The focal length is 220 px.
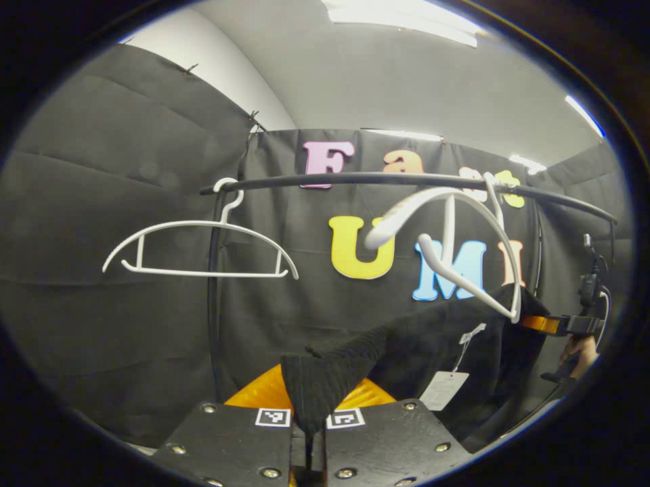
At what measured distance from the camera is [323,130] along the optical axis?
4.004 feet

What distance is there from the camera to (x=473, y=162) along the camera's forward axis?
93.7cm

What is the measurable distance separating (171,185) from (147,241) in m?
0.27

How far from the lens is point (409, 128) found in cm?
245.4

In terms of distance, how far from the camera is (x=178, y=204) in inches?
28.38

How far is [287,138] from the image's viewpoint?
121.9 centimetres

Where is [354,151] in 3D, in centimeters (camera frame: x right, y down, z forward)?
(17.9, -60.2, 114.6)

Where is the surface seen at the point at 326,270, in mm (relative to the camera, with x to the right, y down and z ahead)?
(8, 134, 925)

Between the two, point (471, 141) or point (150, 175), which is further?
point (471, 141)

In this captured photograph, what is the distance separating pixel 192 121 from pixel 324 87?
2.08 metres

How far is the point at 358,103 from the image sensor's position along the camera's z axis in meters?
2.21

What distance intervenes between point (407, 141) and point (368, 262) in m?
0.87

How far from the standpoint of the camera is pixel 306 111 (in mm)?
2526

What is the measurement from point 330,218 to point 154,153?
84.1 cm

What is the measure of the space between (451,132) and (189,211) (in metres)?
3.06

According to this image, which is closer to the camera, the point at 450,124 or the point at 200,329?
the point at 200,329

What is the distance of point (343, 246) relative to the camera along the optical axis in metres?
0.94

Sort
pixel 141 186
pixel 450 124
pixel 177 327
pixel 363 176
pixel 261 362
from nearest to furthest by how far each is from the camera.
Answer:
pixel 363 176
pixel 141 186
pixel 177 327
pixel 261 362
pixel 450 124

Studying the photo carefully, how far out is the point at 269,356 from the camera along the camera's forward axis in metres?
0.85

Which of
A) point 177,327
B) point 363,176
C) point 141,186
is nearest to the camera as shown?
point 363,176

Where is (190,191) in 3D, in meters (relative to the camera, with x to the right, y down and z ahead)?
(-0.577, -0.261, 0.784)

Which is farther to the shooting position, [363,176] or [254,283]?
[254,283]

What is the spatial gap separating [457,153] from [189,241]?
149.2 cm
